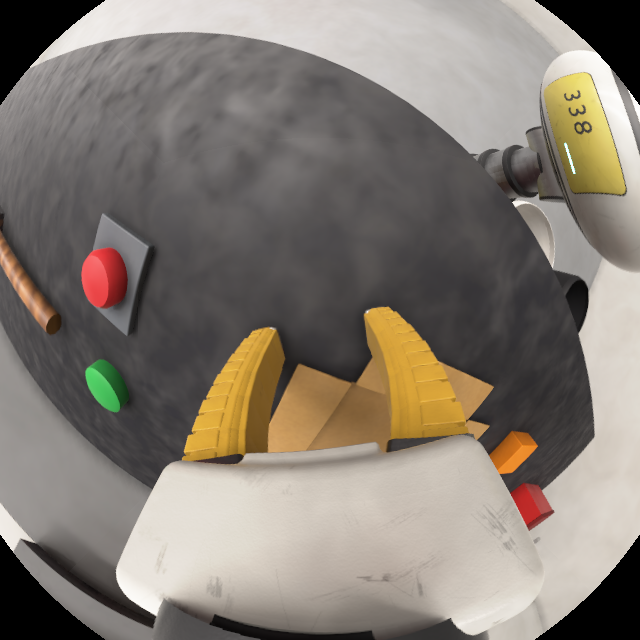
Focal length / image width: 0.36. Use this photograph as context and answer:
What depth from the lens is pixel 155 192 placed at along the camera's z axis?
140mm

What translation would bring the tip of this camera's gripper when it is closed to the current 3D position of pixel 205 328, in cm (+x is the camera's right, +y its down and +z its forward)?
(-10.1, -0.5, 1.5)

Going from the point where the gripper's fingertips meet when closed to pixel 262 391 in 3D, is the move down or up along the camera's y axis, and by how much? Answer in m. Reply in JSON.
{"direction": "down", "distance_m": 0.025}

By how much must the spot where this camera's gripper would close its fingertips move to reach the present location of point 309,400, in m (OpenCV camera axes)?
(-0.012, 0.060, 0.032)

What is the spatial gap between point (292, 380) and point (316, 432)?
6.9 cm

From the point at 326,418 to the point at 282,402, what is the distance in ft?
0.148

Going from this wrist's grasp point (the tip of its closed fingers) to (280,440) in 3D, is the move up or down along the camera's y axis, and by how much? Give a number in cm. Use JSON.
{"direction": "down", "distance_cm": 11.6}

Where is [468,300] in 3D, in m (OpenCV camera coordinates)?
(0.127, -0.017, 0.170)

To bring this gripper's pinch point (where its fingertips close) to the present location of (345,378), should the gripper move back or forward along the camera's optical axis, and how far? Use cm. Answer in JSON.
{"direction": "forward", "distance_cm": 3.0}

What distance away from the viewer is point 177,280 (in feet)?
0.551

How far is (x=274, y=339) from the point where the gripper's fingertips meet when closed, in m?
0.035

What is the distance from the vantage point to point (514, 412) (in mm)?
222

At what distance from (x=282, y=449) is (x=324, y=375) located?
11.4 cm

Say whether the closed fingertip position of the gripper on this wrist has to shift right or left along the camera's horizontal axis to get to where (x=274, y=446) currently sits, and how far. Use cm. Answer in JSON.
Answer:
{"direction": "left", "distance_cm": 5.2}

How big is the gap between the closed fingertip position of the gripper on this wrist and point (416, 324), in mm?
78

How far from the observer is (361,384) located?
193 millimetres

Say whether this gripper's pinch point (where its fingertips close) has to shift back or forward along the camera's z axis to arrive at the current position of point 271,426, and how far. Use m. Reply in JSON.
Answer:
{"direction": "forward", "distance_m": 0.046}

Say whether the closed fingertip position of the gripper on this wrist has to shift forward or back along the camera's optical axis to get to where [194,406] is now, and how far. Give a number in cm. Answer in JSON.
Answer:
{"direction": "forward", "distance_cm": 4.9}

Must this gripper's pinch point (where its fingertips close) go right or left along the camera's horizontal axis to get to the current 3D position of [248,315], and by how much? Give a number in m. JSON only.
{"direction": "left", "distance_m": 0.059}

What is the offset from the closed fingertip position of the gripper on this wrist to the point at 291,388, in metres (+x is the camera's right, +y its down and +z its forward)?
(-0.027, 0.047, 0.027)
